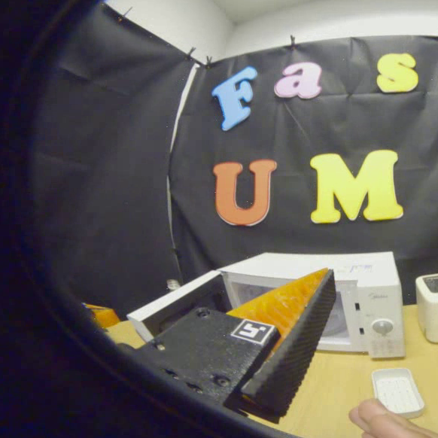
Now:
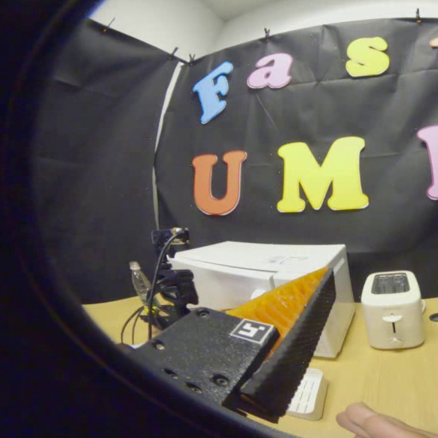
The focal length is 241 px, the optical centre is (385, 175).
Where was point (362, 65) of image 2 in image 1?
[392, 81]
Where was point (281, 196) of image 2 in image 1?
[315, 207]
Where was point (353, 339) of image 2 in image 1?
[410, 339]
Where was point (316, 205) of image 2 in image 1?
[352, 215]
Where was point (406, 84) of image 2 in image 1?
[434, 102]
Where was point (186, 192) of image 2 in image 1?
[206, 200]
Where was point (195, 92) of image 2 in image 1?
[214, 96]
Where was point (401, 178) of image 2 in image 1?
[433, 190]
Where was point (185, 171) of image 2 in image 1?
[205, 179]
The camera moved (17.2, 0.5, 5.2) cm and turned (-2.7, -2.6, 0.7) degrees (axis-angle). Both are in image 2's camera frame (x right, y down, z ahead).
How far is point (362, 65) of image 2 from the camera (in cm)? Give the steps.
Match in image 1: (392, 81)
Lens distortion: too large to triangulate
Depth by eye ≈ 95.9 cm
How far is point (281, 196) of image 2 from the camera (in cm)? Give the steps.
Match in image 1: (315, 207)
Lens distortion: too large to triangulate
Depth by eye ≈ 86.8 cm
